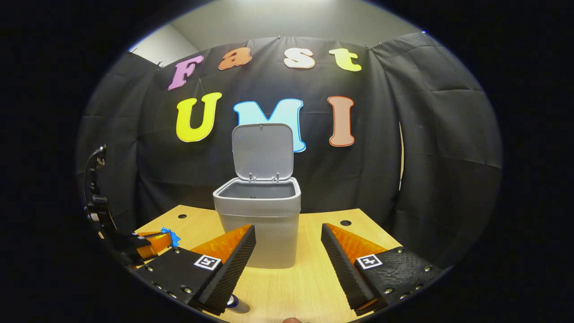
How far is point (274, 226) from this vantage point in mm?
277

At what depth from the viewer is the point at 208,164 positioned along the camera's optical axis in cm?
65.6

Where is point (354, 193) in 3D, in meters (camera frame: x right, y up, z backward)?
(0.378, -0.180, -0.743)

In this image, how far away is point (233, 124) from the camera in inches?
24.88

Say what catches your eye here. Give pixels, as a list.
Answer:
- blue paper (175, 243)
- pop can (237, 305)

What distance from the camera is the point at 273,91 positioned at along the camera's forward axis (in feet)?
2.014

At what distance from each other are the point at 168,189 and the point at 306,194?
866 millimetres

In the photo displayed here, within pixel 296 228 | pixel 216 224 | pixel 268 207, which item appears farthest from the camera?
pixel 216 224

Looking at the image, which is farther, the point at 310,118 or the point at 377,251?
the point at 310,118

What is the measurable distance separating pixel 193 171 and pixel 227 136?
0.976ft

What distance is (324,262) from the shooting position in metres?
0.329

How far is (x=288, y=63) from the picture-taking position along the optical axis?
59.9 cm

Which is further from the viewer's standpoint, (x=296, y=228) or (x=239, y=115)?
(x=239, y=115)

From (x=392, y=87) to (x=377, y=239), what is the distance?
89.5 centimetres

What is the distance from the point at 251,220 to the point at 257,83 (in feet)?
2.287

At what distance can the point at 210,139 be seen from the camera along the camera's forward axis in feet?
2.087

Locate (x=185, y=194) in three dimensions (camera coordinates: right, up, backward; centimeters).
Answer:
(-62.6, -20.0, -68.4)

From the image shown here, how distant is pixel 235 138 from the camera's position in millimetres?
413
